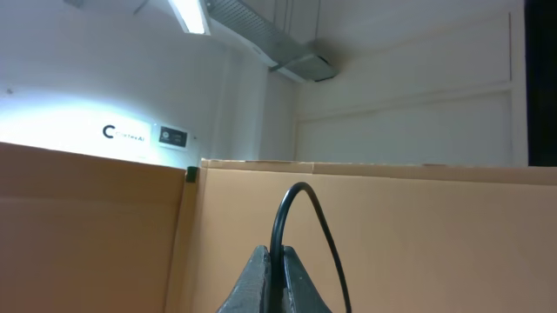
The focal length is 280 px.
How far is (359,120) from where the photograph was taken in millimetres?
2325

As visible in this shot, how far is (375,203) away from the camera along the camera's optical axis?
66.4cm

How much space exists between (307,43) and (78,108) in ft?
6.23

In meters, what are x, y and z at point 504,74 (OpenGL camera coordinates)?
(1.395, 0.496, -1.702)

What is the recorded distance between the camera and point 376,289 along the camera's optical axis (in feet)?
2.08

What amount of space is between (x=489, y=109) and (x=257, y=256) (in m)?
2.17

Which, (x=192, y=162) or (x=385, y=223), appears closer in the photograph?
(x=385, y=223)

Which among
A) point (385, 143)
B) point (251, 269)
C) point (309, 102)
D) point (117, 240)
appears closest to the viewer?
point (251, 269)

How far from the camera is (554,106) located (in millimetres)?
1550

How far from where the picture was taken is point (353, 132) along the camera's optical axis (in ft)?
7.68

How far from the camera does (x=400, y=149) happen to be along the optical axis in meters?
2.08

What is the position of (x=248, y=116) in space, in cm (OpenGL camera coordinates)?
(-25.4, 37.0, -264.4)

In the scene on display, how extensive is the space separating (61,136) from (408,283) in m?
2.12

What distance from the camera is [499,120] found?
5.618 ft

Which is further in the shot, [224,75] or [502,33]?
[224,75]

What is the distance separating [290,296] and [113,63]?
243.8 cm

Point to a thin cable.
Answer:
(284, 207)

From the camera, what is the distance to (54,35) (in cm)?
182.5
